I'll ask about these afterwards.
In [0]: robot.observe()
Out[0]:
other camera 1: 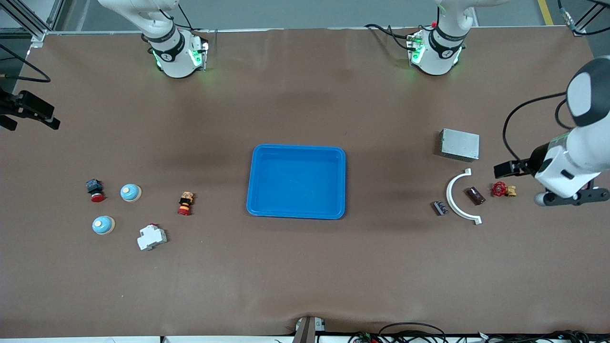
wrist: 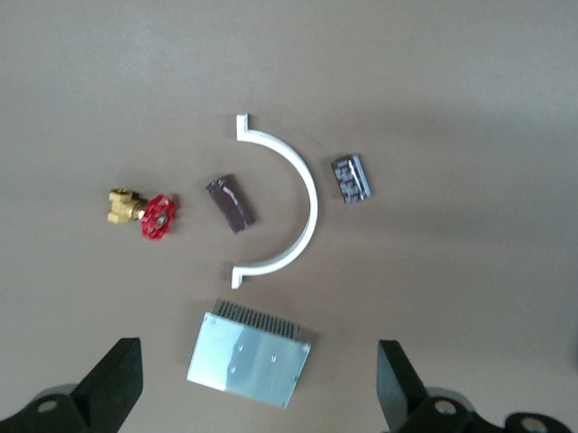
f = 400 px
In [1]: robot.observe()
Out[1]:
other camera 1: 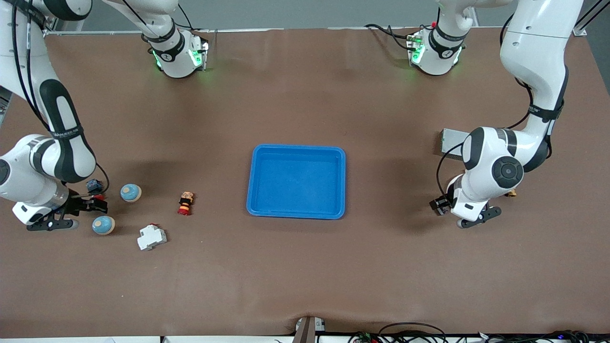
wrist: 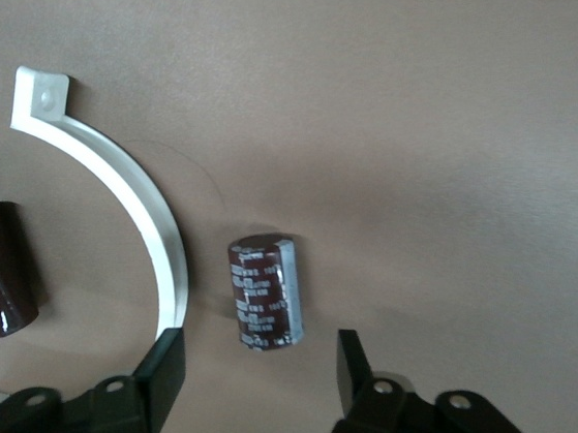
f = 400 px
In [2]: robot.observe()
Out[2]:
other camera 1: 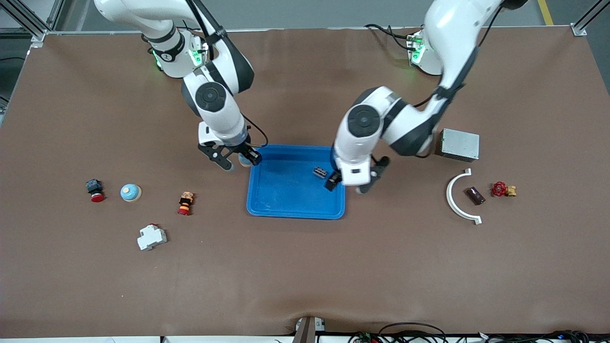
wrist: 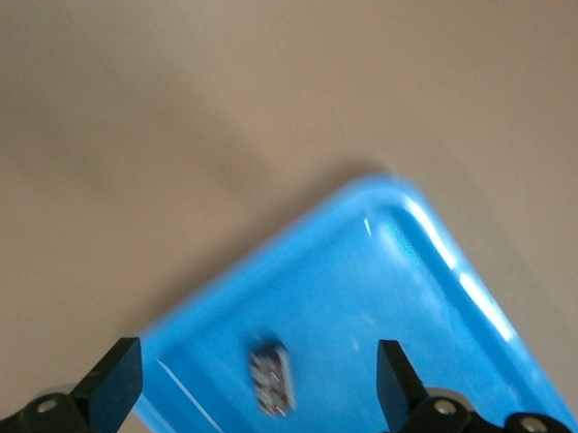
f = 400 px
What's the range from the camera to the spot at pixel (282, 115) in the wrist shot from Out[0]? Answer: The camera is separated from the spot at pixel (282, 115) in the wrist shot from Out[0] by 43.0 cm.
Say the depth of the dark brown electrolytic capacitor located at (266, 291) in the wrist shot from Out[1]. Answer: Measured from the camera, the dark brown electrolytic capacitor located at (266, 291) in the wrist shot from Out[1] is 17.0 cm away.
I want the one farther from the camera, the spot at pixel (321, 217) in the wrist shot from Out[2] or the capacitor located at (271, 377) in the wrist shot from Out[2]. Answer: Between the spot at pixel (321, 217) in the wrist shot from Out[2] and the capacitor located at (271, 377) in the wrist shot from Out[2], the more distant from the lens is the capacitor located at (271, 377) in the wrist shot from Out[2].
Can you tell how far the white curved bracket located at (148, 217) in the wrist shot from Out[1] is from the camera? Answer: The camera's distance to the white curved bracket located at (148, 217) in the wrist shot from Out[1] comes out to 16.8 cm.
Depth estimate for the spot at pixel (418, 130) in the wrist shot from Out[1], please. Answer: Along the camera's viewing axis, the spot at pixel (418, 130) in the wrist shot from Out[1] is 18.0 cm out.
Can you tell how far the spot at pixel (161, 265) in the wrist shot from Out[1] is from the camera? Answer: The spot at pixel (161, 265) in the wrist shot from Out[1] sits 17.3 cm from the camera.
